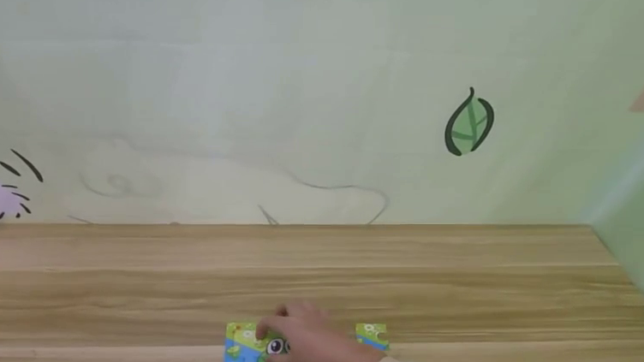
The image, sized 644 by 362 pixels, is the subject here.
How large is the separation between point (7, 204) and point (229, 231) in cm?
35.6

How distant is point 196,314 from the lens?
583mm

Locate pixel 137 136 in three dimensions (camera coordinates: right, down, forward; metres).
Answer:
(-0.244, -0.066, 0.570)

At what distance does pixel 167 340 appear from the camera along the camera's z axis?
1.799 feet

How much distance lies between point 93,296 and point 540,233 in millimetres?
722

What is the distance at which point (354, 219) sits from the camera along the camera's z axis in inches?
29.46

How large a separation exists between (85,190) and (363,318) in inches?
18.17

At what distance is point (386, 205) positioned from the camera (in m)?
0.728

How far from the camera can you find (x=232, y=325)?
0.573 metres

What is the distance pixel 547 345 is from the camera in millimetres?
617

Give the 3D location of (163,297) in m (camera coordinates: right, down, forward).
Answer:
(-0.224, 0.185, 0.597)

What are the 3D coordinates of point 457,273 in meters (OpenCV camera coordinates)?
(0.208, 0.161, 0.706)

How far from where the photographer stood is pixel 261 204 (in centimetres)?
70.4

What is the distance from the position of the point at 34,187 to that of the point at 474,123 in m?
0.638

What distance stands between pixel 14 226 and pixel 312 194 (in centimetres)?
49.4

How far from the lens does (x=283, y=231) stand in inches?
28.59

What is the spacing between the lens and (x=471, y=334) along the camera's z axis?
62.0cm
